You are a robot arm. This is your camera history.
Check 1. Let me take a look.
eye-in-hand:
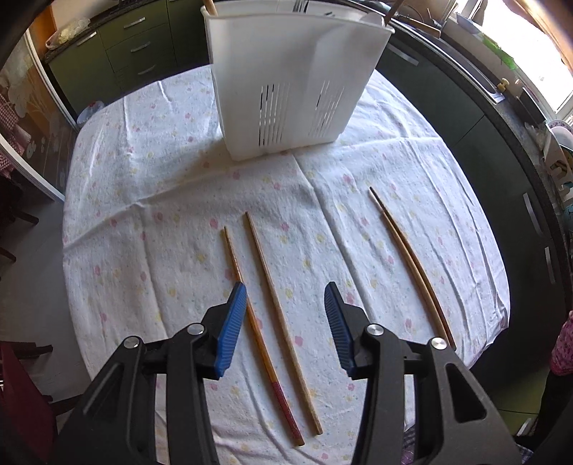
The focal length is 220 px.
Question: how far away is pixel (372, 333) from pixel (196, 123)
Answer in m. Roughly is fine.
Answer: 0.28 m

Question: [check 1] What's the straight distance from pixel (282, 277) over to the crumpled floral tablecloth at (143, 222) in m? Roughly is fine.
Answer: 0.15 m

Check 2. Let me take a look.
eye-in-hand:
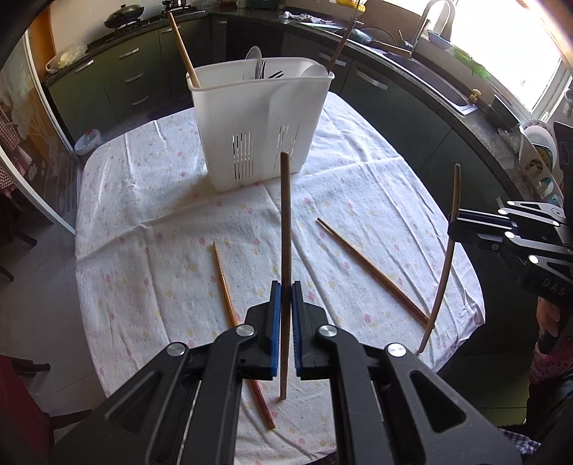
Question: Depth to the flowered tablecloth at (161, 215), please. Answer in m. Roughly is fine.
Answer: 0.26 m

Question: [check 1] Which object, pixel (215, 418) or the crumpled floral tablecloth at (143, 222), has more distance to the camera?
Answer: the crumpled floral tablecloth at (143, 222)

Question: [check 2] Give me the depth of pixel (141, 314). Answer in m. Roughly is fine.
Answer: 0.20 m

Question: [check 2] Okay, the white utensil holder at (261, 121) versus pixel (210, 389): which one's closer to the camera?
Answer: pixel (210, 389)

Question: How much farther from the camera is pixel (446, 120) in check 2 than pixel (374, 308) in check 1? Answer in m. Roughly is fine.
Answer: 0.24 m

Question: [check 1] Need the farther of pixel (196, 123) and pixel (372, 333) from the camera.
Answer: pixel (196, 123)

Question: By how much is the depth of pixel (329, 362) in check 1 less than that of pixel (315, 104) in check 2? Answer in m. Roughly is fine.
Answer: 0.04 m

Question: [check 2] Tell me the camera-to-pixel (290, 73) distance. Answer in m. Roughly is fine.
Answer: 0.21 m

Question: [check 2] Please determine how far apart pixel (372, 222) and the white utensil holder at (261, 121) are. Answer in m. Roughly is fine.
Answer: 0.20 m

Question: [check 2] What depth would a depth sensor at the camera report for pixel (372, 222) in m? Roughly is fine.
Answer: 0.30 m

